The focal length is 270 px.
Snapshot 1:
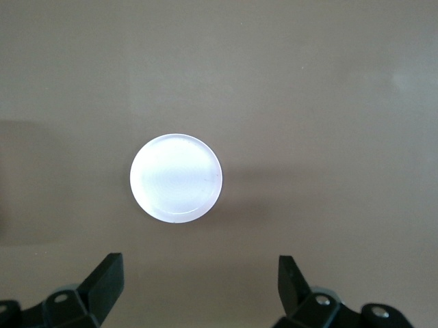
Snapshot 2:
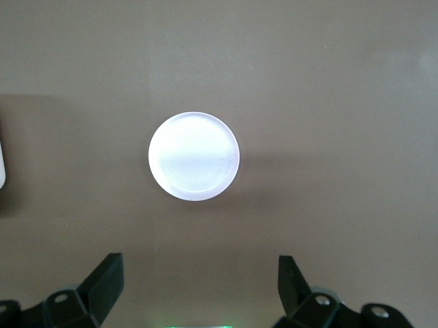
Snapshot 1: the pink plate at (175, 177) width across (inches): 7.4
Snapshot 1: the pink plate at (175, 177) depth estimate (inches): 21.8
